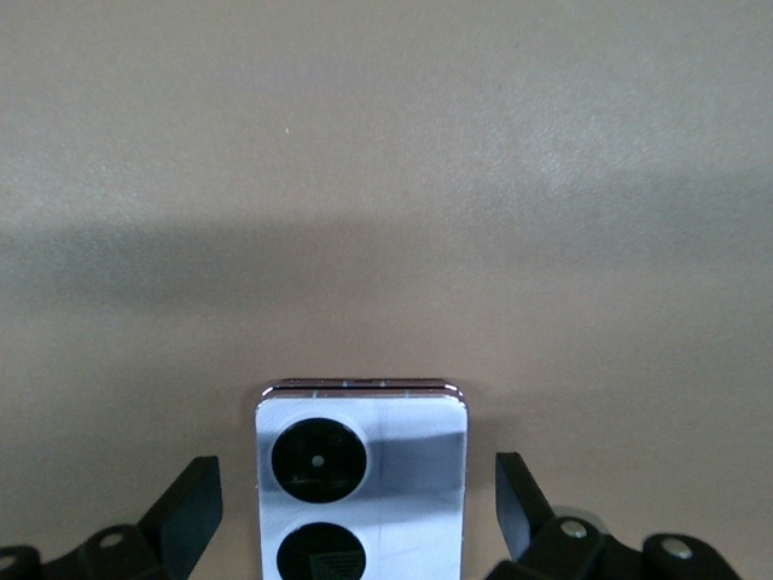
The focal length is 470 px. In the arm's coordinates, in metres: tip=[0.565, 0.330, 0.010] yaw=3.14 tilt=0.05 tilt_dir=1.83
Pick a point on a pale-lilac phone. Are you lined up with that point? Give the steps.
Pale-lilac phone: pixel (362, 485)
Going straight down, the gripper lands at: (358, 462)
Offset right in the picture ≈ 0.002 m
Offset up in the picture ≈ -0.005 m
Picture right, in the arm's axes = (cos(yaw), sin(yaw)) = (cos(3.14), sin(3.14)) = (-1.000, 0.002)
Picture up, in the arm's axes = (-sin(yaw), cos(yaw)) = (-0.002, -1.000)
Move = offset right * picture right + offset up * picture up = 0.002 * (-1.000, 0.002) + (-0.005) * (-0.002, -1.000) = (-0.002, 0.005) m
Target = tip + move = (0.565, 0.330) + (-0.002, 0.005) = (0.563, 0.335) m
Distance to move = sqrt((-0.002)^2 + 0.005^2) = 0.005 m
Lined up (within 0.02 m)? 0.005 < 0.02, so yes
